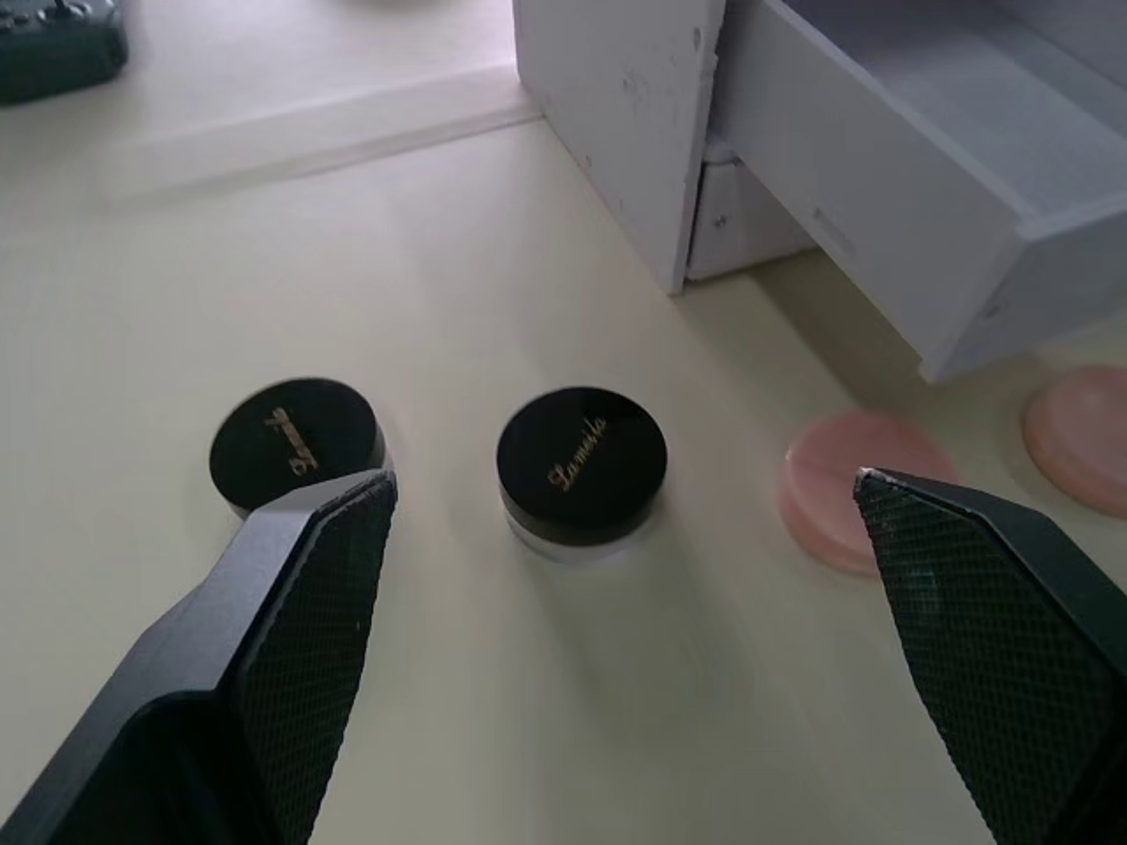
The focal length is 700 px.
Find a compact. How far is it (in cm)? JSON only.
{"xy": [303, 432], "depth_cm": 21.3}
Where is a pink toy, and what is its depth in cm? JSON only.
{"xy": [851, 440], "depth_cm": 22.9}
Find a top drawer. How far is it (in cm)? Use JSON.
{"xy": [941, 139], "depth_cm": 15.6}
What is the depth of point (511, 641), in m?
0.20
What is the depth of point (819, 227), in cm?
20.4
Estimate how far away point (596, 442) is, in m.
0.21
